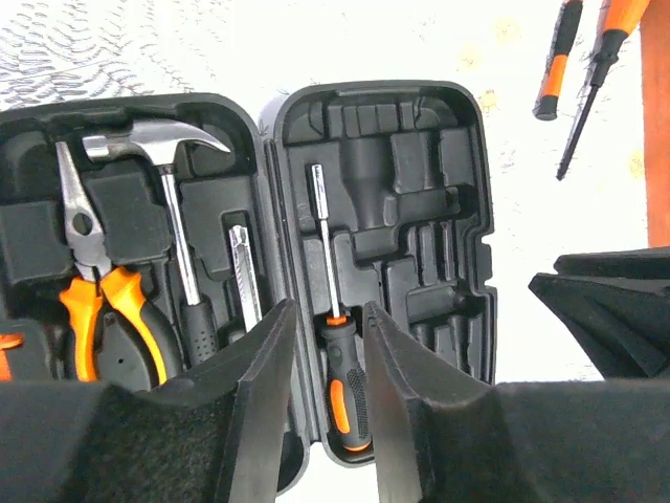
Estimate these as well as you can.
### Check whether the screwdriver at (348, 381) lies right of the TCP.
yes

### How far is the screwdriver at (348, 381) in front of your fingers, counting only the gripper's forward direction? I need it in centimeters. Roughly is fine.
3 cm

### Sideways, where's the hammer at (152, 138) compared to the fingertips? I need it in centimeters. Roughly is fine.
left by 9 cm

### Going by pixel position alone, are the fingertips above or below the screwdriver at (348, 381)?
above

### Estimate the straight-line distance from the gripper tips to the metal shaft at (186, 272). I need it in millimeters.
115 mm

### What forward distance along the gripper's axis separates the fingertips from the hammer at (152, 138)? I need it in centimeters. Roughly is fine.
11 cm

